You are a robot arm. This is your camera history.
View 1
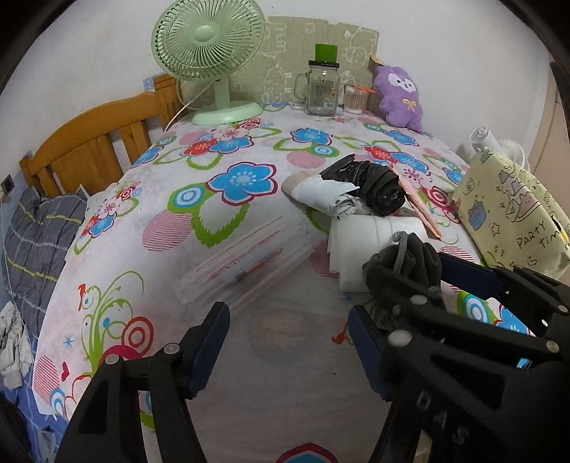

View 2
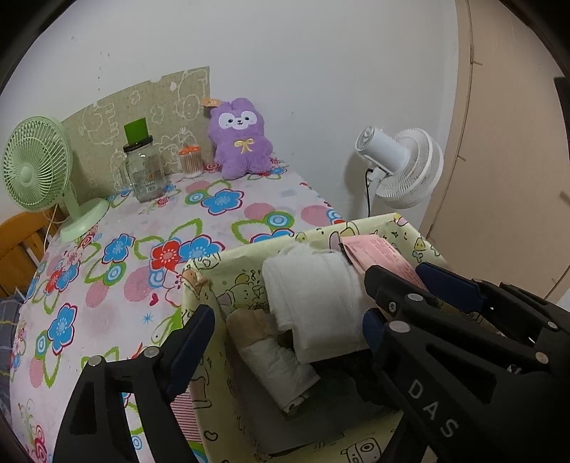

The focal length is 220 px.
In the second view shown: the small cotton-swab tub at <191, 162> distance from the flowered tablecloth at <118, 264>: 30.3 centimeters
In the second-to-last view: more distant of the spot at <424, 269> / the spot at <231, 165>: the spot at <231, 165>
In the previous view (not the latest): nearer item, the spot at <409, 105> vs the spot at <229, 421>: the spot at <229, 421>
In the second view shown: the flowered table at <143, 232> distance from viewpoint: 33.7 centimeters
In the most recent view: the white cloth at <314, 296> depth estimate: 11.5 centimeters
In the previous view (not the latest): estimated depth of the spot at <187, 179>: 25.0 centimeters
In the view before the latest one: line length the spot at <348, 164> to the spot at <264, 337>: 17.6 centimeters
